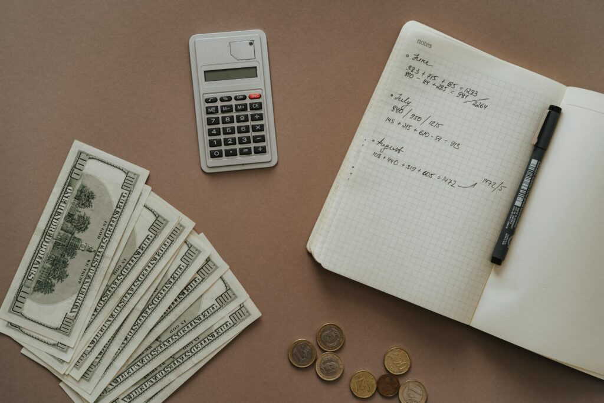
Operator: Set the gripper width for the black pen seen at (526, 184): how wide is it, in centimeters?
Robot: Best guess: 0.9 centimeters.
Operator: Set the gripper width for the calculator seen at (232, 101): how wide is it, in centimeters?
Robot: Best guess: 6.2 centimeters.
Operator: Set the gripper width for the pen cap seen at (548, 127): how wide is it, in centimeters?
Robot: Best guess: 0.9 centimeters.
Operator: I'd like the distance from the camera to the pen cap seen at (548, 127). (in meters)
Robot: That's 0.385 meters.
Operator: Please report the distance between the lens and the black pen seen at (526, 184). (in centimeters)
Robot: Its depth is about 38.9 centimeters.
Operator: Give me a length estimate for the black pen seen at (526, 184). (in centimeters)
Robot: 13.2 centimeters or so.
